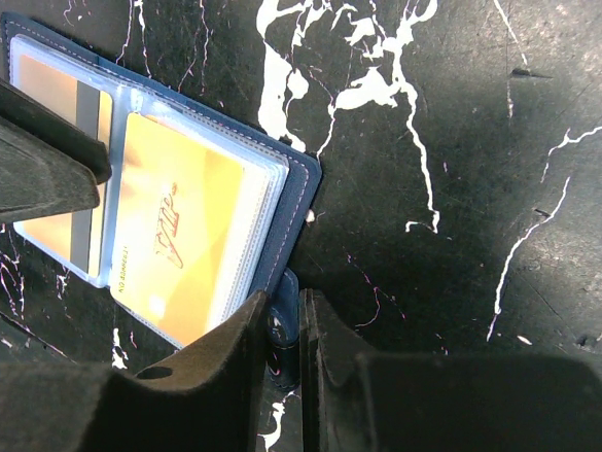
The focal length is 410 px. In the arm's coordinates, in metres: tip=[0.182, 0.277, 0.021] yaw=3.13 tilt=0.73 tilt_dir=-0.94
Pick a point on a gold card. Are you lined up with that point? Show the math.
Gold card: pixel (178, 184)
Where the gripper would land if it went straight down: (288, 293)
Error right in the image ≈ -0.039 m
Error up in the image ≈ 0.039 m
Image right, in the arm's axes = (cos(yaw), sin(yaw)) = (cos(3.13), sin(3.13)) = (-1.000, 0.012)
Image up, in the arm's axes = (-sin(yaw), cos(yaw)) = (-0.012, -1.000)
Move = error right * image right + error up * image up = -0.039 * (-1.000, 0.012) + 0.039 * (-0.012, -1.000) = (0.039, -0.039) m
Goal = tip + move = (0.182, 0.277) + (0.039, -0.039) = (0.221, 0.238) m
Distance to move = sqrt(0.039^2 + (-0.039)^2) = 0.055 m
Lined up (within 0.02 m)? 0.055 >= 0.02, so no
